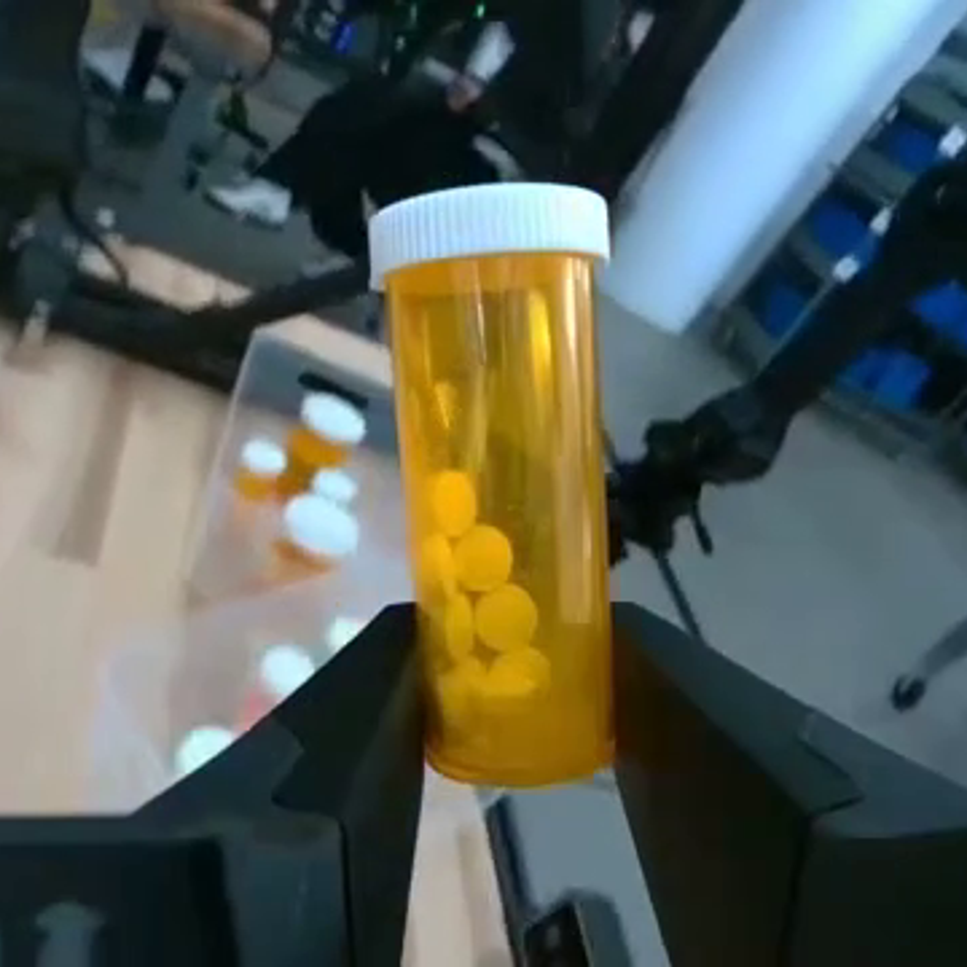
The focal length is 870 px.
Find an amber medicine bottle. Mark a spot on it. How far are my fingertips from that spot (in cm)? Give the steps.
Where the fingertips would meet: at (511, 644), depth ≈ 11.0 cm
Amber medicine bottle: at (500, 511), depth ≈ 9.9 cm
Forward = object depth − fingertip depth = 9.9 − 11.0 = -1.1 cm
Right of the fingertips ≈ -0.2 cm
Down from the fingertips ≈ -1.7 cm
Distance = √(forward² + right² + down²) = √((-1.1)² + (-0.2)² + (-1.7)²) = 2.0 cm
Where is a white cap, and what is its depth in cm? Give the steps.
Location: (487, 226)
Opposite edges: (369, 244), (607, 214)
Size in pixels = √((607 − 369)² + (244 − 214)²) = 240 px
Real size ≈ 2.7 cm
Distance = focal length × real size ÷ size in pixels = 870 × 2.7 ÷ 240 = 9.8 cm
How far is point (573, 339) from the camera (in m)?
0.10
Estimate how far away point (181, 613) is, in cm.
48.9
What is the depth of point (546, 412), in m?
0.10
